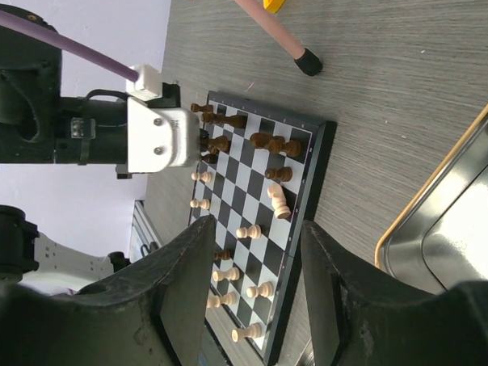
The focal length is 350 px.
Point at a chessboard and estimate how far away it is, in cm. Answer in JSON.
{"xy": [236, 178], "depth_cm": 46.4}
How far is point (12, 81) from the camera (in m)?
0.212
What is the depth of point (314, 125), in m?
0.338
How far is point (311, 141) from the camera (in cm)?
34.2
